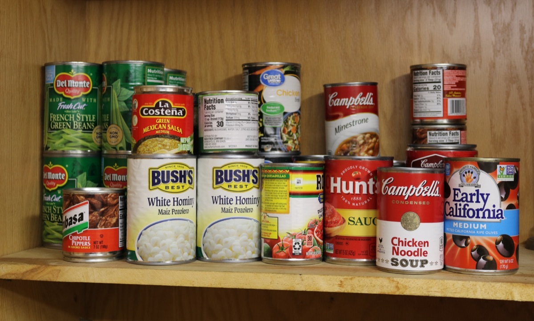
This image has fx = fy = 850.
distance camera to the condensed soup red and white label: 88.2 cm
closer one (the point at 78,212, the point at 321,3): The point at 78,212
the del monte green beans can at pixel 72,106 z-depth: 102.1 cm
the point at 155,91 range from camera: 92.5 cm
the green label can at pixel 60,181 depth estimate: 101.9 cm
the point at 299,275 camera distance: 88.8 cm
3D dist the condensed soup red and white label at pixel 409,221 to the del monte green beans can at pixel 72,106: 42.3 cm
